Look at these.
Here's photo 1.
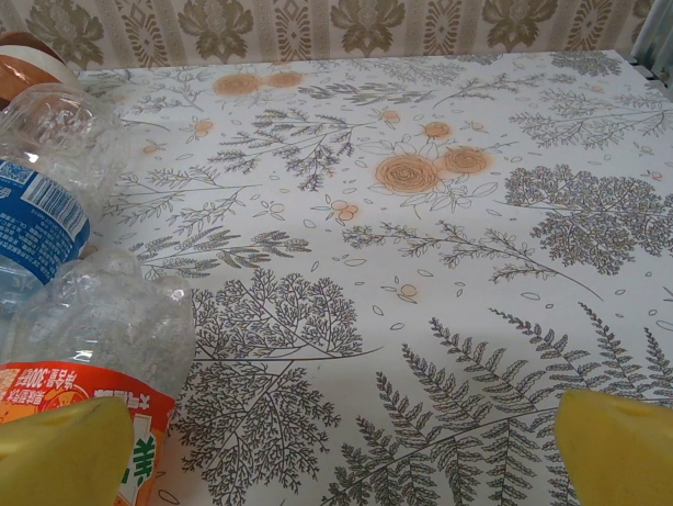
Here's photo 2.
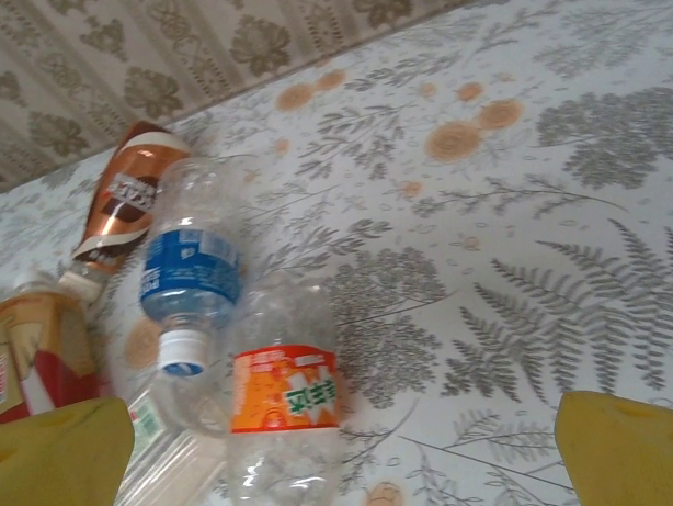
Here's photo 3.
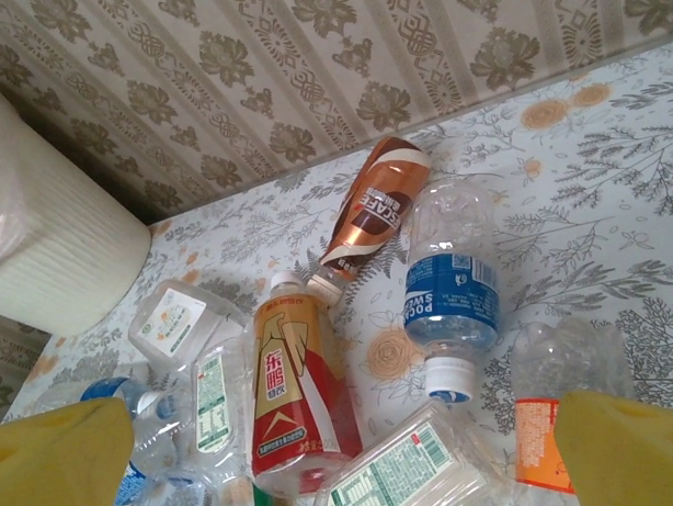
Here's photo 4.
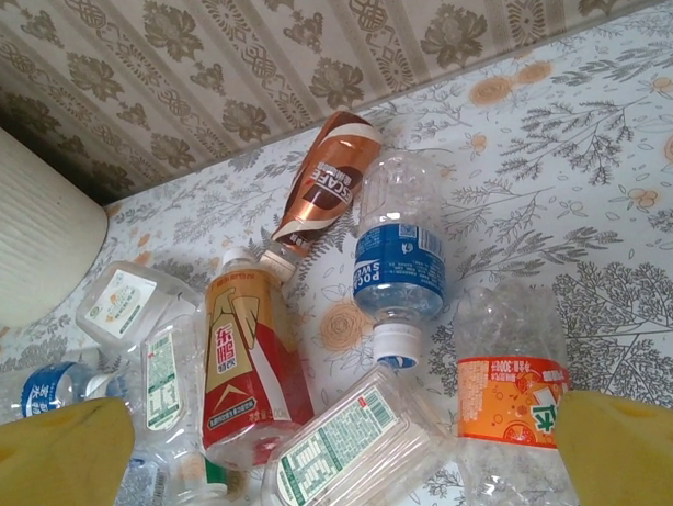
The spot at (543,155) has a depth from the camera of 34.2 cm.
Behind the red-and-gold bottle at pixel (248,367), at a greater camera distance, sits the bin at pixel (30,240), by 22.4 cm.
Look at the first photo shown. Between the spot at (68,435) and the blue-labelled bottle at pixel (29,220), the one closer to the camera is the spot at (68,435).
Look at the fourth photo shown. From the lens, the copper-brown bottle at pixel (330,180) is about 37.9 cm away.
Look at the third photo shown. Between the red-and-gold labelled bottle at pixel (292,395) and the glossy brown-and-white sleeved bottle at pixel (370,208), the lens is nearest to the red-and-gold labelled bottle.
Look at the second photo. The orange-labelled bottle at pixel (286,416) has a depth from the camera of 20.9 cm.
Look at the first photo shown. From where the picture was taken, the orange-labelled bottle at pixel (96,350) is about 13.1 cm away.
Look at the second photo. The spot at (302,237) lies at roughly 33.2 cm from the camera.
